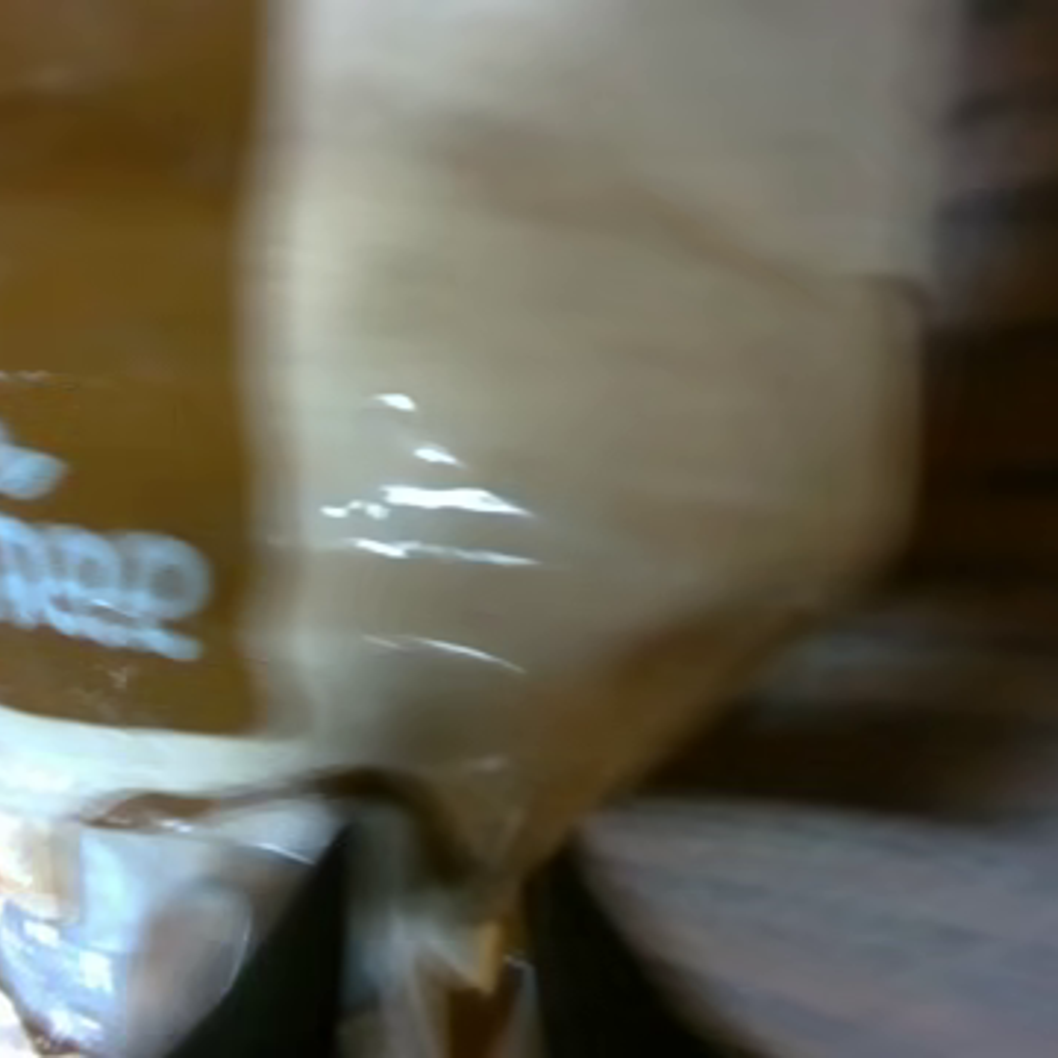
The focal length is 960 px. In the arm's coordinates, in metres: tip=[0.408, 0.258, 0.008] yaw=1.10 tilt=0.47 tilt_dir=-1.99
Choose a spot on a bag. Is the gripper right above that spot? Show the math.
Bag: pixel (251, 383)
Where the gripper would land: (470, 838)
Gap right in the picture: about -0.028 m
Gap up in the picture: about 0.043 m
Picture right, in the arm's axes = (cos(yaw), sin(yaw)) = (cos(1.10), sin(1.10)) = (0.454, 0.891)
Picture up, in the arm's axes = (-sin(yaw), cos(yaw)) = (-0.891, 0.454)
Move = gap right * picture right + gap up * picture up = -0.028 * (0.454, 0.891) + 0.043 * (-0.891, 0.454) = (-0.051, -0.005) m
Goal = tip + move = (0.408, 0.258) + (-0.051, -0.005) = (0.357, 0.253) m
Distance to move = sqrt((-0.051)^2 + (-0.005)^2) = 0.051 m
Lined up (within 0.02 m)? 0.051 >= 0.02, so no
